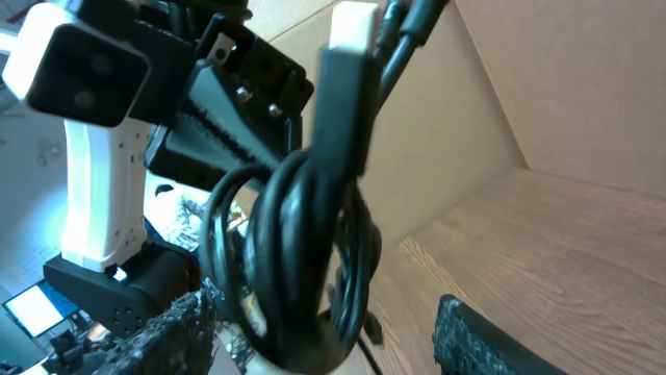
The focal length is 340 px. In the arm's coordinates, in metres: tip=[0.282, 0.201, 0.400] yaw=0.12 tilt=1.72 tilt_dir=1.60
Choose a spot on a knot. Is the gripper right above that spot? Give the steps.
Knot: at (303, 240)
Going straight down, the gripper lands at: (329, 310)
Gap right in the picture ≈ 0.006 m (as if seen from straight overhead; perspective puts the point's pixel left of the landing spot)
Gap up in the picture ≈ -0.004 m
Picture right, in the arm's axes = (cos(yaw), sin(yaw)) = (cos(0.12), sin(0.12)) = (0.993, 0.120)
Picture up, in the arm's axes = (-sin(yaw), cos(yaw)) = (-0.120, 0.993)
Move = gap right * picture right + gap up * picture up = 0.006 * (0.993, 0.120) + (-0.004) * (-0.120, 0.993) = (0.006, -0.003) m
New position = tip + move = (0.282, 0.201) + (0.006, -0.003) = (0.288, 0.198) m
Distance to move = sqrt(0.006^2 + (-0.003)^2) = 0.007 m
Lined up (within 0.02 m)? 0.007 < 0.02, so yes
